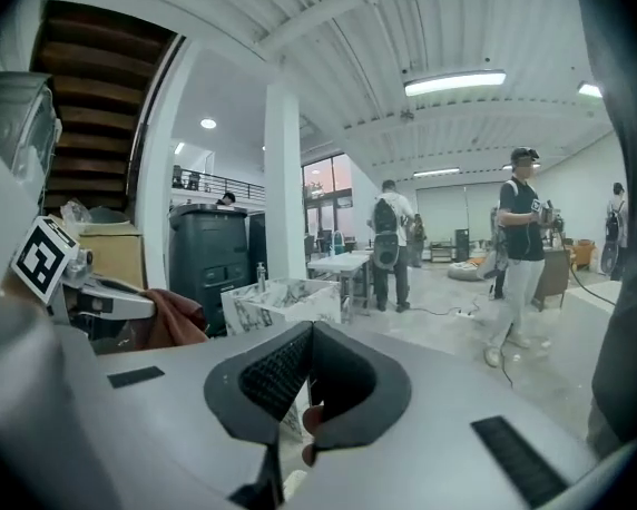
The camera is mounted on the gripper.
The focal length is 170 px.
Input: Pick the nearer of the surface at x=278, y=186 and the surface at x=253, y=271.
Output: the surface at x=278, y=186
Input: the depth at the surface at x=319, y=277? Report lengths in m.
Output: about 1.95 m
Input: How far off is the surface at x=419, y=260 from whoever took this picture? Report lengths in m.
Output: about 4.67 m
Input: Say the depth of the surface at x=405, y=165. Report lengths in m.
Output: about 3.82 m
